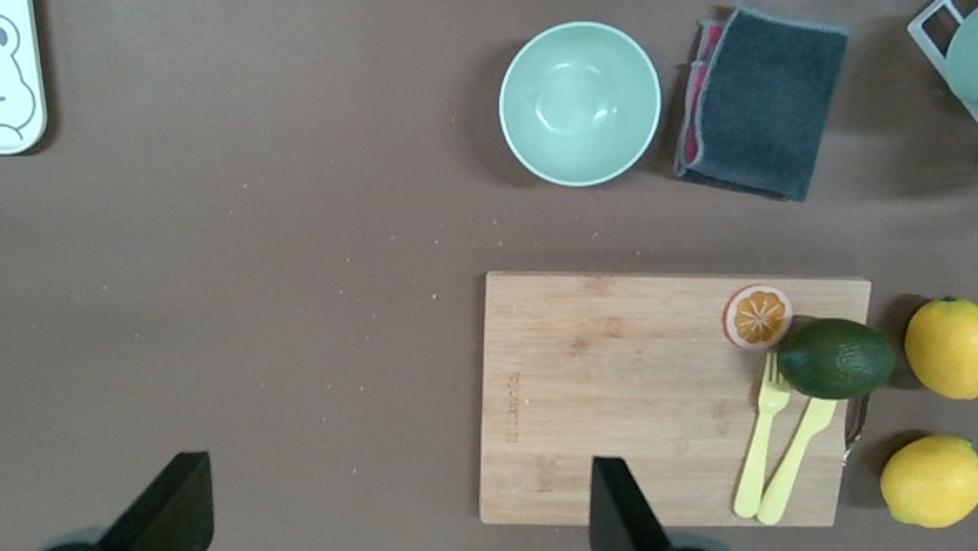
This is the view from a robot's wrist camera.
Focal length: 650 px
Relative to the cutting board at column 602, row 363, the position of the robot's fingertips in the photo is lower.
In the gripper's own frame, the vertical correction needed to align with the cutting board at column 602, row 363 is 9.5 cm down.
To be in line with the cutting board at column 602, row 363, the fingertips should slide 14.8 cm to the right.
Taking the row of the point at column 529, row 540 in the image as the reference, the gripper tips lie above it.
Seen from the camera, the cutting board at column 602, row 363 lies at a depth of 56.0 cm.
